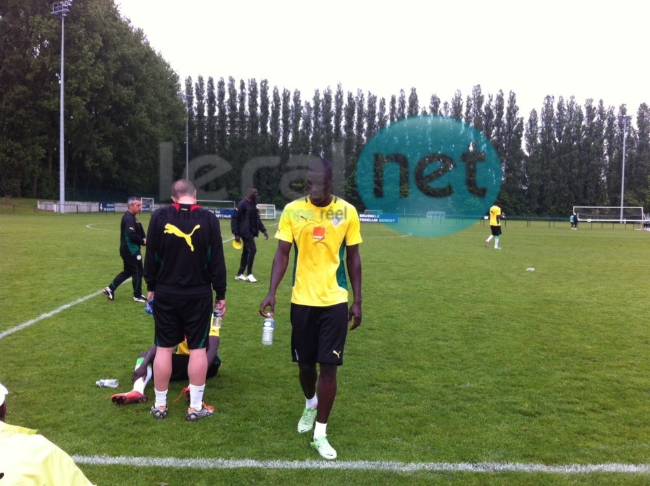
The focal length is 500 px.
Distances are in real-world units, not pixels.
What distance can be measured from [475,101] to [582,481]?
75938mm

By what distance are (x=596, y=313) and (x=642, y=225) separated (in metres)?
43.9

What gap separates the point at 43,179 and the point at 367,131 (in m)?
42.4

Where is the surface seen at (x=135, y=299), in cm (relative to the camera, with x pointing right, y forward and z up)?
(-338, 902, -101)

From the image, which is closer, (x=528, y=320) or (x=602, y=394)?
(x=602, y=394)

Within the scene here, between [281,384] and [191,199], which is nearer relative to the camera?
[191,199]

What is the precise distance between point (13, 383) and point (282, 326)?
3.58 metres

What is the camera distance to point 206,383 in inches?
204

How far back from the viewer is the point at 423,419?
14.2 feet

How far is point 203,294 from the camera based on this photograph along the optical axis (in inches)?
166

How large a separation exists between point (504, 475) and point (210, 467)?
6.63ft

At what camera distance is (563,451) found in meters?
3.78

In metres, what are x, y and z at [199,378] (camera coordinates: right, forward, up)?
(-1.07, 4.29, -1.15)

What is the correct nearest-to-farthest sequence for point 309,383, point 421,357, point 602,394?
point 309,383
point 602,394
point 421,357

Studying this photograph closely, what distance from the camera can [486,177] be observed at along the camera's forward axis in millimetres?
61594

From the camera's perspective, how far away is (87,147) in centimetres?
4866

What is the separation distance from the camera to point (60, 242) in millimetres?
18391

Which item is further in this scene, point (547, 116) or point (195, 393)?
point (547, 116)

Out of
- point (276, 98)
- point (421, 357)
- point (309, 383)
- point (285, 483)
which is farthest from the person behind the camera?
point (276, 98)

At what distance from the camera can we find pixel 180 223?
161 inches

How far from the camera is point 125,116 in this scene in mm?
52594

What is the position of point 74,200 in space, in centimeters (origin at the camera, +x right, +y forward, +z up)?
(-2613, 5272, 444)

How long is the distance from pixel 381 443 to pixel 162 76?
61.4 metres
